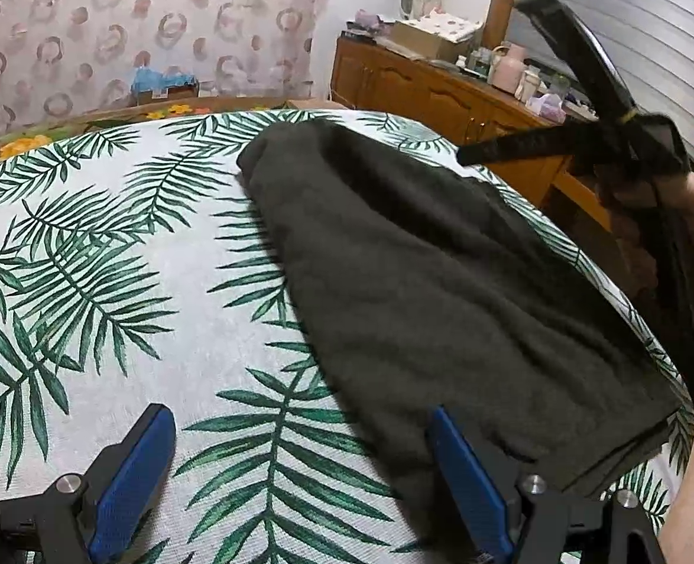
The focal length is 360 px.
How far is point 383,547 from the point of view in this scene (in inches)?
3.53

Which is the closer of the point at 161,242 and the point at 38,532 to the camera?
the point at 38,532

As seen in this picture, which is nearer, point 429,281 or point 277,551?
point 277,551

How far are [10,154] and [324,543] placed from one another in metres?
1.183

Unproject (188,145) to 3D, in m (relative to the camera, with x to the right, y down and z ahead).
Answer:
(-0.118, -0.109, 0.251)

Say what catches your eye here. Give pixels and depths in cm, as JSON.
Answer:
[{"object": "dark pants", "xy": [434, 297], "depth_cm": 15.9}, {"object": "bed cover", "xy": [85, 297], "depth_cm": 13.0}]

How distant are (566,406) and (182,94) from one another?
5.714 ft

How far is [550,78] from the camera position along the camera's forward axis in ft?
4.053

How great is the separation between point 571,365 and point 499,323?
4.4 centimetres

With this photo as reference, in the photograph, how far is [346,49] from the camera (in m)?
1.708

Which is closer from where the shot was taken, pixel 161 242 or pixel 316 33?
pixel 161 242

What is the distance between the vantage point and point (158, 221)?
17.7 cm

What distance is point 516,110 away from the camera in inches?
42.86

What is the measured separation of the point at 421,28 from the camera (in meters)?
1.382

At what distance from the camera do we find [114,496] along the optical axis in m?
0.057

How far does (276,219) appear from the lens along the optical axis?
0.571 ft

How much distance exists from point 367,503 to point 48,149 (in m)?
0.336

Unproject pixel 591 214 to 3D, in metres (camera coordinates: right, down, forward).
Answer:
(0.782, -0.229, 0.960)
